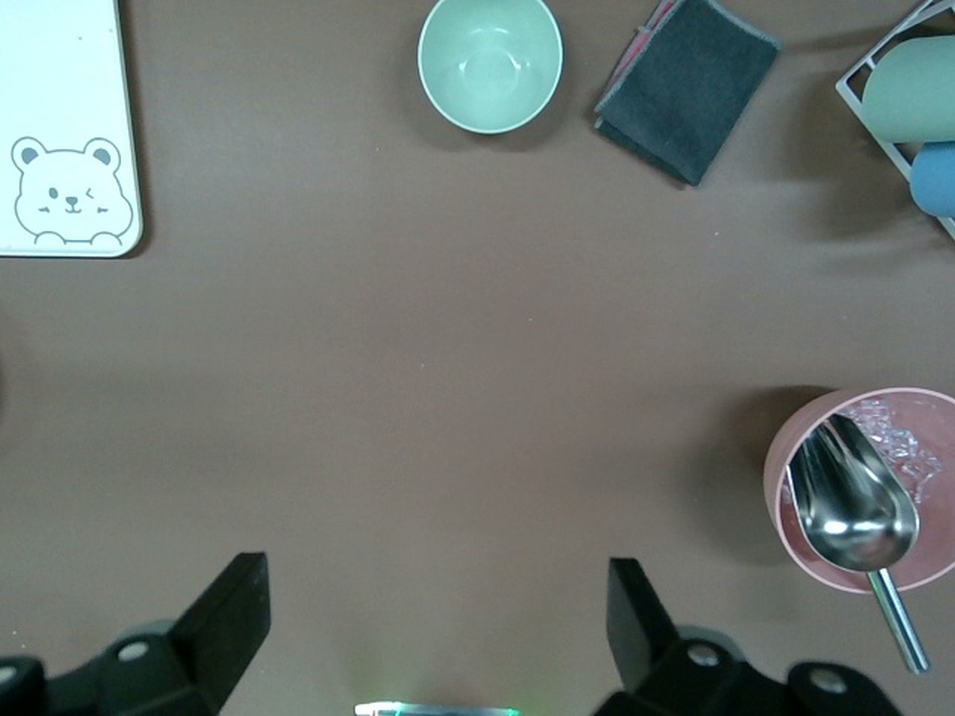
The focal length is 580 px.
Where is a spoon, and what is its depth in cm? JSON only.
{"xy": [854, 506], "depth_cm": 53.4}
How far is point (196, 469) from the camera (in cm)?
61.3
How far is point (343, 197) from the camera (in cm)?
55.2
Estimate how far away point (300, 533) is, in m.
0.625
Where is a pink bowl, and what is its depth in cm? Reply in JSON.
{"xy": [919, 410], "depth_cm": 54.4}
